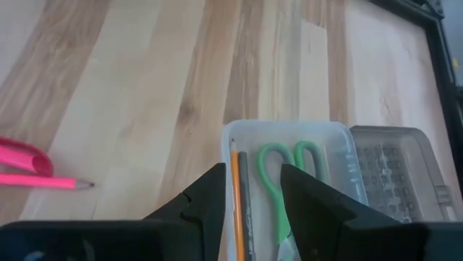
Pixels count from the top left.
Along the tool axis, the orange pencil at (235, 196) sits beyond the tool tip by 8.0 cm.
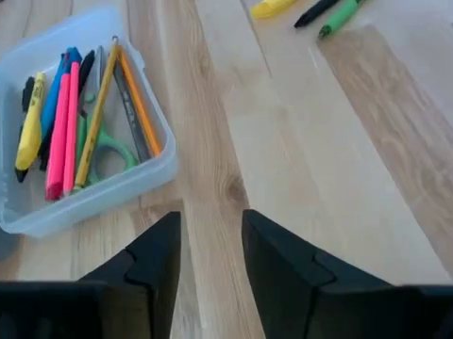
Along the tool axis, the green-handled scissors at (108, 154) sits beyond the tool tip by 13.6 cm.
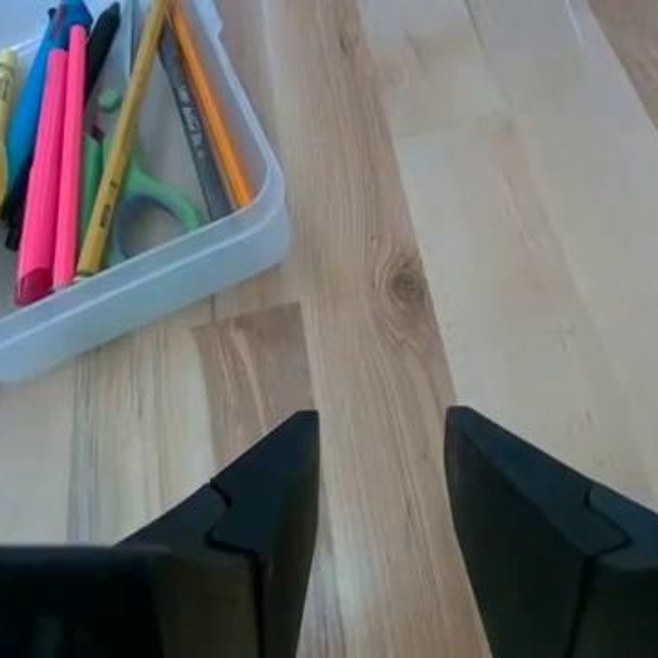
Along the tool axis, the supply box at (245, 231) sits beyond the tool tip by 8.8 cm.
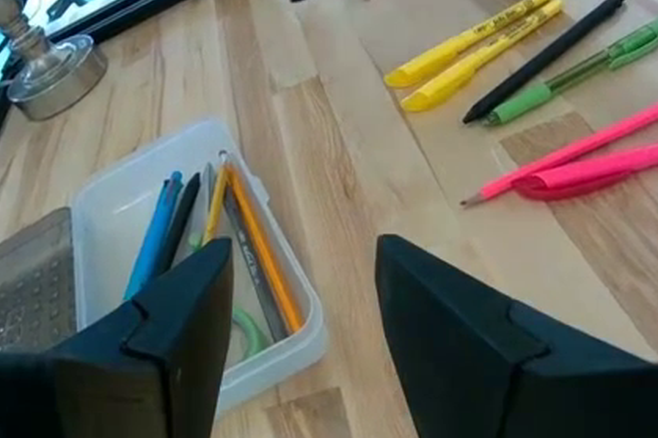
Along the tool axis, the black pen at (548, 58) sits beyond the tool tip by 24.0 cm.
